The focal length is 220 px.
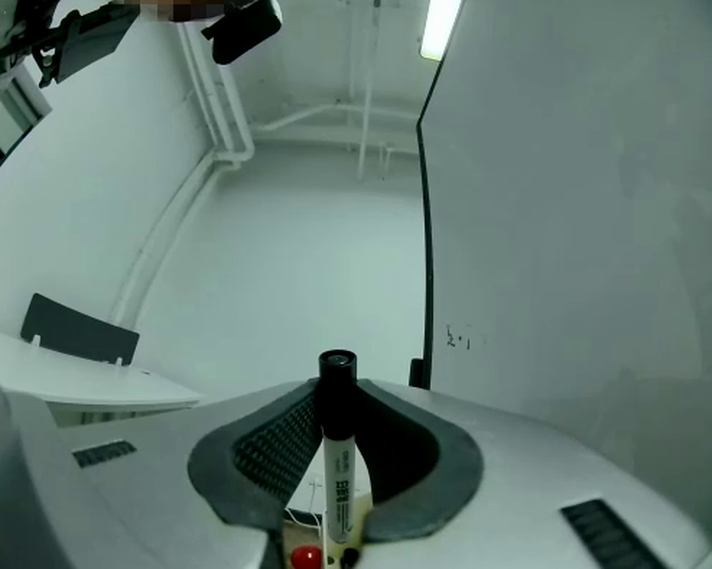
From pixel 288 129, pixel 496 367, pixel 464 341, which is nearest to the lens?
pixel 496 367

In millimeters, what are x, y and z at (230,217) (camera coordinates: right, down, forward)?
(-1175, -623, 1791)

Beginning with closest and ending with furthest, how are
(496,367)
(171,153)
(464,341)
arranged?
(496,367) → (464,341) → (171,153)

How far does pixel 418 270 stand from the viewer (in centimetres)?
176.0

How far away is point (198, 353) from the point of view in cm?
137.5

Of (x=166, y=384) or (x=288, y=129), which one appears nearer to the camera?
(x=166, y=384)

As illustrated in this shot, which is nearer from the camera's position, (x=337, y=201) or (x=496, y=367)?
(x=496, y=367)

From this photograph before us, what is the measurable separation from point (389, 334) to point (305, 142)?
2255 mm

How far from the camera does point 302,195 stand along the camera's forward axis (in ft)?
6.378

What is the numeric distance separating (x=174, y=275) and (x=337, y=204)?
161.9cm

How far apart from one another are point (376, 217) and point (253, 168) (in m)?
1.461

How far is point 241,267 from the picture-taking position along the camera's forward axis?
5.359 feet

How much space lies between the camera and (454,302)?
248 mm

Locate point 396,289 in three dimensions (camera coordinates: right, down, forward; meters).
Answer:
(0.314, 0.041, 1.694)

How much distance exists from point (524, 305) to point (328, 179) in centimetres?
221.7

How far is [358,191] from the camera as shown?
202.3cm

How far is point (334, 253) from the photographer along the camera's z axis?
175.8 centimetres

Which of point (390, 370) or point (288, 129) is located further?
point (288, 129)

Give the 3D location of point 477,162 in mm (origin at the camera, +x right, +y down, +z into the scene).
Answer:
(150, -144, 227)

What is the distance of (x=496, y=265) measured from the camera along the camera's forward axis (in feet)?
0.613

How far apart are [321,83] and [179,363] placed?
2883mm

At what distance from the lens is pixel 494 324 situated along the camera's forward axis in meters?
0.176

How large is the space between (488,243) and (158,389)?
1.676 meters
